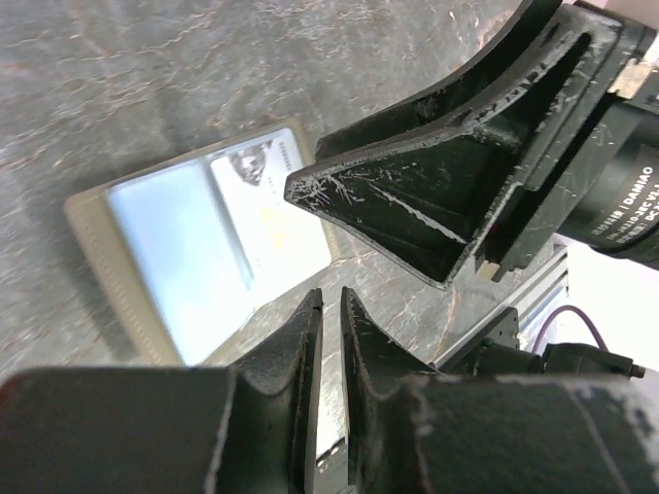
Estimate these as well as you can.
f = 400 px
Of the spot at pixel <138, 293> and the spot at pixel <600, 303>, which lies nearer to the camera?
The spot at pixel <138, 293>.
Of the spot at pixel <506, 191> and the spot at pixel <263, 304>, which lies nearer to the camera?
The spot at pixel <506, 191>.
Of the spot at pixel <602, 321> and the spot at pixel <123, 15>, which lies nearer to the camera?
The spot at pixel <123, 15>.
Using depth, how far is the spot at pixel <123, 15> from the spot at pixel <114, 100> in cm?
4 cm.
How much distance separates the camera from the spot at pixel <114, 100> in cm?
19 cm.
